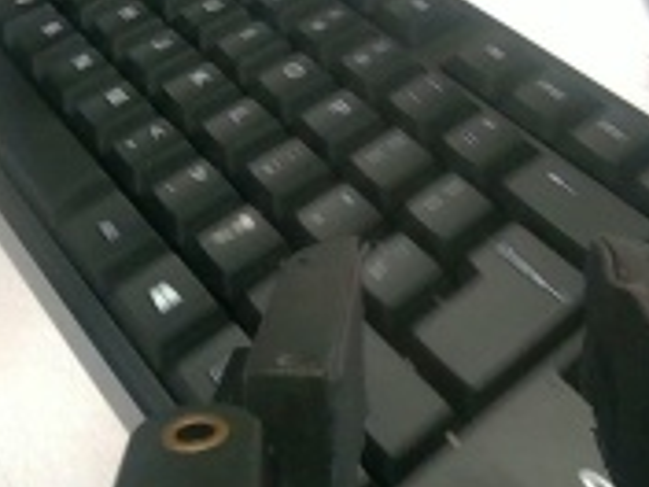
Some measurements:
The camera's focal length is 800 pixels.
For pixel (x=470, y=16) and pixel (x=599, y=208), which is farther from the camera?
pixel (x=470, y=16)
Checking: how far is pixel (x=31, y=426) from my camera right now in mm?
~172mm
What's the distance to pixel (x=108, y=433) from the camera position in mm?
~169mm
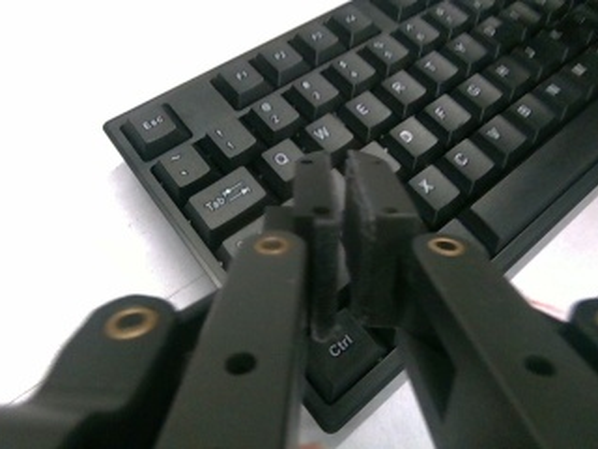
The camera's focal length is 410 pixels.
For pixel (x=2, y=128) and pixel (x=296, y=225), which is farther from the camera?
pixel (x=2, y=128)
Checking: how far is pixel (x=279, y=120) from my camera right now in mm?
~144mm
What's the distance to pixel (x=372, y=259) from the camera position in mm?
~75mm
